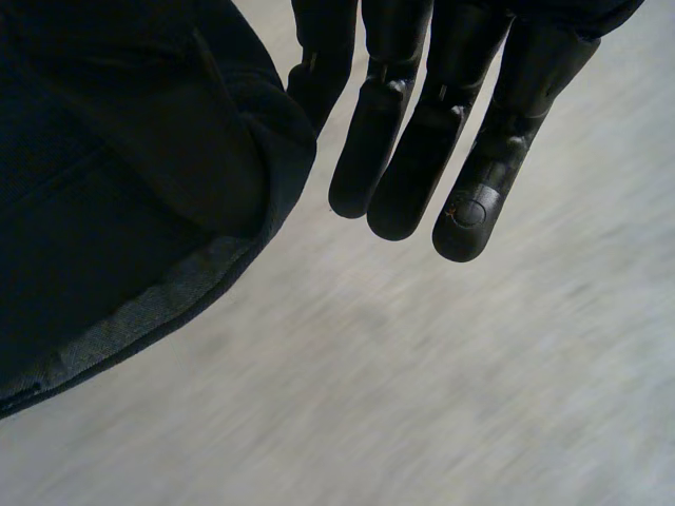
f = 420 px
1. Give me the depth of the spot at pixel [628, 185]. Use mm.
526 mm
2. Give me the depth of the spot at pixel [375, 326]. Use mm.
457 mm
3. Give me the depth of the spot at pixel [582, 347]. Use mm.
480 mm
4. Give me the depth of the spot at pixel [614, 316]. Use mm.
491 mm
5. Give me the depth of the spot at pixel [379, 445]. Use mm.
434 mm
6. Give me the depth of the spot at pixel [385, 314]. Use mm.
461 mm
